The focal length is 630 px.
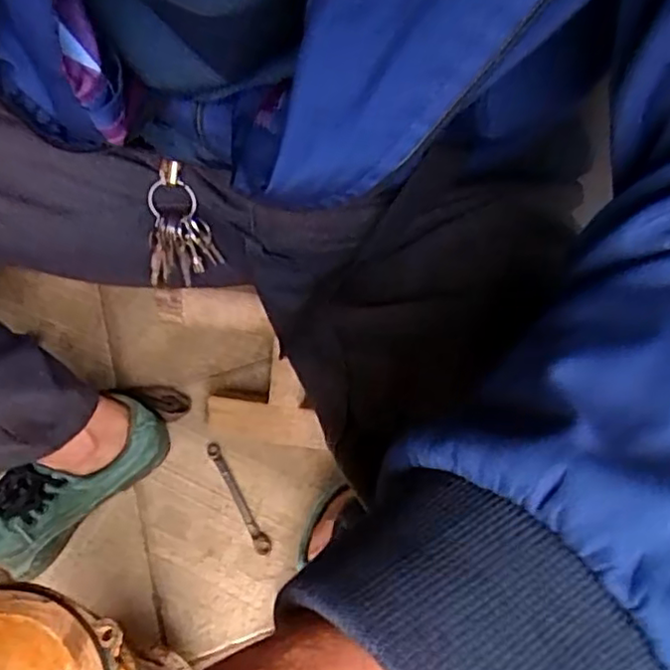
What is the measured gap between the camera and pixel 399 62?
20.4cm

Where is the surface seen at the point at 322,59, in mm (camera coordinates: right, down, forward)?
(-4, -90, 207)

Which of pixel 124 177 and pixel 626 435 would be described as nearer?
pixel 626 435

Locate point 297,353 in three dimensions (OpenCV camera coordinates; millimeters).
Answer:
(-27, 13, 451)

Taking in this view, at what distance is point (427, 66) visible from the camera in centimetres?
20.4

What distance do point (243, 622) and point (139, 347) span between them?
362 millimetres

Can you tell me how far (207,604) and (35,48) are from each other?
532mm

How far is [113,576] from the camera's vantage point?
66.3 centimetres

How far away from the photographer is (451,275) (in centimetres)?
36.0

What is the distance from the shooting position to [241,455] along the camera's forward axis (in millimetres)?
719

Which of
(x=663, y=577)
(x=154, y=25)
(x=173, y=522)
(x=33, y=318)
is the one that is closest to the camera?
(x=663, y=577)

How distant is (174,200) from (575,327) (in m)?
0.371

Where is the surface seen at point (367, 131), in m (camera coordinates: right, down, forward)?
(0.011, -0.071, 0.221)

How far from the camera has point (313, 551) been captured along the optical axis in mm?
556

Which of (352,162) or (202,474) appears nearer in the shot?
(352,162)

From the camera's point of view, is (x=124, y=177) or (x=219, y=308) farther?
(x=219, y=308)

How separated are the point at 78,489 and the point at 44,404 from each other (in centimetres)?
10.4

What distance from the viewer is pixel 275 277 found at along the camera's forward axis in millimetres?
474

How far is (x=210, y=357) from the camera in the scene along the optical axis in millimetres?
790

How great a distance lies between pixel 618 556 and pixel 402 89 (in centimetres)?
15.6

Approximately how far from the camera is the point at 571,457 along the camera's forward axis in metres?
0.126

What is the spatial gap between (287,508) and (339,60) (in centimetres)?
55.9

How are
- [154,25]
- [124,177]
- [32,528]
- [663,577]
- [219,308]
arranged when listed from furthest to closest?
[32,528] > [219,308] > [124,177] > [154,25] > [663,577]
